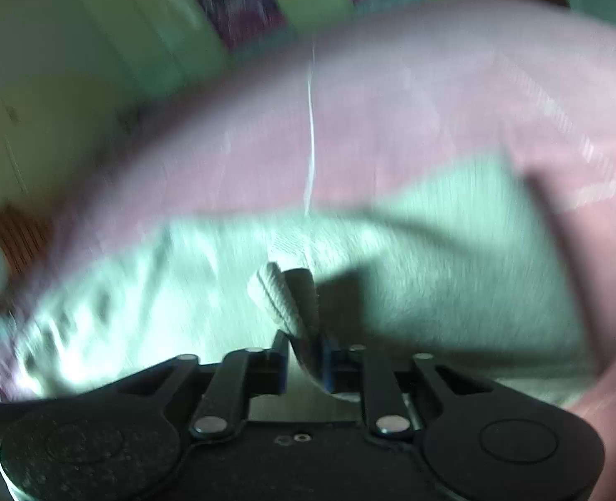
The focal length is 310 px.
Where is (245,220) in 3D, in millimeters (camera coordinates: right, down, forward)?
(-63, -30, 313)

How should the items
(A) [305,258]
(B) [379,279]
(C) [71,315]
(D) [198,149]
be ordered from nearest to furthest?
(B) [379,279] < (A) [305,258] < (C) [71,315] < (D) [198,149]

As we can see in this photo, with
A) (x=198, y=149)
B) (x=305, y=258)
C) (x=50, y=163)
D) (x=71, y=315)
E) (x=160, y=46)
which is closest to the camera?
(x=305, y=258)

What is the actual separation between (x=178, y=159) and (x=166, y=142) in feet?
0.653

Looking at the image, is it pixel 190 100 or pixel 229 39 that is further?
pixel 229 39

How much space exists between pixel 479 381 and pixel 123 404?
0.090 meters

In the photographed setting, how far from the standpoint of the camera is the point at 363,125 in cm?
34.8

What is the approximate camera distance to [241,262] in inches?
10.53

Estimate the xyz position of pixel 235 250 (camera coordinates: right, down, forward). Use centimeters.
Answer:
(-6.6, 0.0, 28.2)

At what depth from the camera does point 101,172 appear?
889 millimetres

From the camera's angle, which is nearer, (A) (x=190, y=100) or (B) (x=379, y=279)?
(B) (x=379, y=279)

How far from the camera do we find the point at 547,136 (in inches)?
8.41

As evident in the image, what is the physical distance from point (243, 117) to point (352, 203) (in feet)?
1.233

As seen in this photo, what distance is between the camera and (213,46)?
141.7cm

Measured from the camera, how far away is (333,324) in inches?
7.48

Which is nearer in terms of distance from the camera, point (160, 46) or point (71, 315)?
point (71, 315)

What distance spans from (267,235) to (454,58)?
0.397m

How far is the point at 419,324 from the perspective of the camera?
0.547 feet

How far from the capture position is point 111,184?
2.380 ft

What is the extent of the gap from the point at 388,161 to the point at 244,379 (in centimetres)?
25.9

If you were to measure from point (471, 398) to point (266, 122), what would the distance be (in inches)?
19.32

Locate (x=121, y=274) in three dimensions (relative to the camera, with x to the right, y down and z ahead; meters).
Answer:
(-0.244, 0.030, 0.358)

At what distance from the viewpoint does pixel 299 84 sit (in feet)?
1.753
